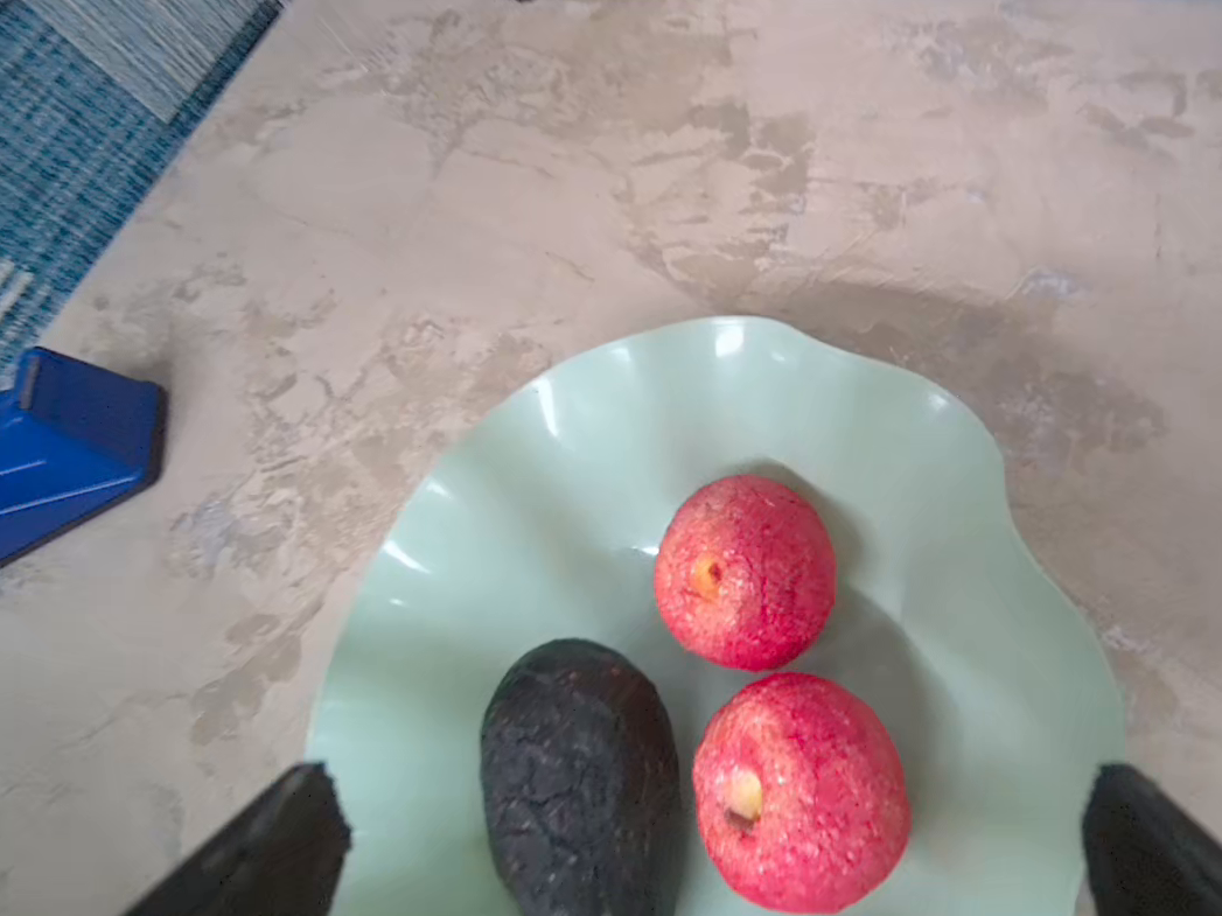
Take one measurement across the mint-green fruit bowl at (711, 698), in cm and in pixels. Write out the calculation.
Physical size ≈ 22.6 cm
Edges: (321, 698), (1119, 698)
Apparent size = 1119 - 321 = 798 px
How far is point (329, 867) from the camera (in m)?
0.094
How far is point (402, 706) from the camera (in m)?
0.254
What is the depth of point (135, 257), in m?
0.522
